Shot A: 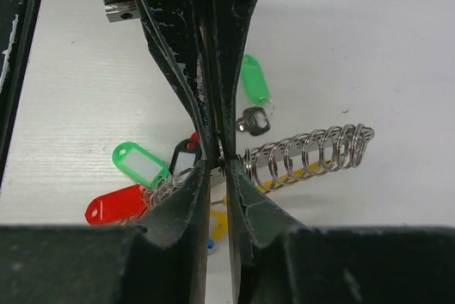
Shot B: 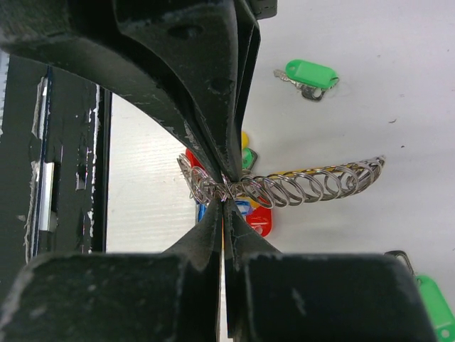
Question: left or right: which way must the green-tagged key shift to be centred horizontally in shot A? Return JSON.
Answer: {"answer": "right"}

